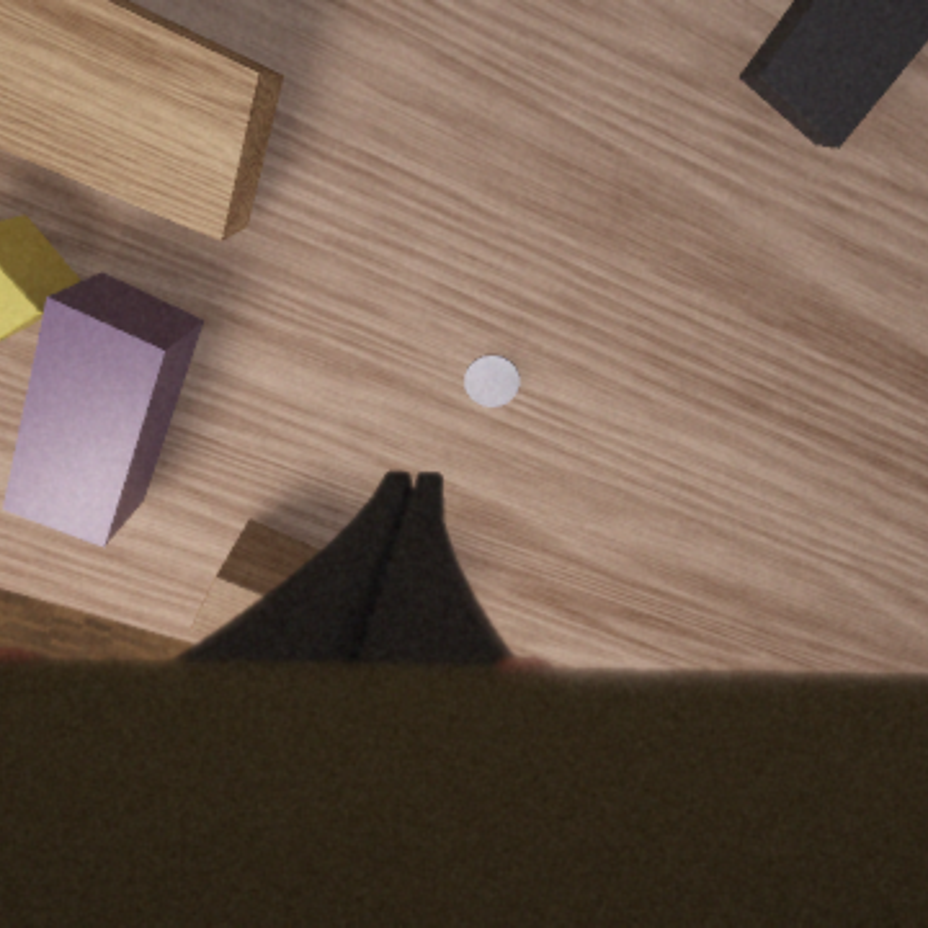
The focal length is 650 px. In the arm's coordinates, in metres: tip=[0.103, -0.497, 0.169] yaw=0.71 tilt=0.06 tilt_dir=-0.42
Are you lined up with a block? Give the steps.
Block: at (132, 106)
Spot straight below the gripper: (465, 255)
Error right in the picture: about -0.110 m
Error up in the picture: about 0.055 m
Picture right, in the arm's axes = (cos(yaw), sin(yaw)) = (cos(0.71), sin(0.71)) = (0.758, 0.652)
Picture up, in the arm's axes = (-sin(yaw), cos(yaw)) = (-0.652, 0.758)
Move = error right * picture right + error up * picture up = -0.110 * (0.758, 0.652) + 0.055 * (-0.652, 0.758) = (-0.119, -0.030) m
New position = tip + move = (0.103, -0.497) + (-0.119, -0.030) = (-0.016, -0.527) m
Length of the move = sqrt((-0.119)^2 + (-0.030)^2) = 0.123 m
Lined up (within 0.02 m)? 0.123 >= 0.02, so no
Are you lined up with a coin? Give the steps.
Coin: at (491, 380)
Spot straight below the gripper: (465, 255)
Error right in the picture: about 0.011 m
Error up in the picture: about -0.055 m
Picture right, in the arm's axes = (cos(yaw), sin(yaw)) = (cos(0.71), sin(0.71)) = (0.758, 0.652)
Picture up, in the arm's axes = (-sin(yaw), cos(yaw)) = (-0.652, 0.758)
Move = error right * picture right + error up * picture up = 0.011 * (0.758, 0.652) + (-0.055) * (-0.652, 0.758) = (0.044, -0.035) m
New position = tip + move = (0.103, -0.497) + (0.044, -0.035) = (0.147, -0.532) m
Length of the move = sqrt(0.044^2 + (-0.035)^2) = 0.056 m
Lined up (within 0.02 m)? 0.056 >= 0.02, so no
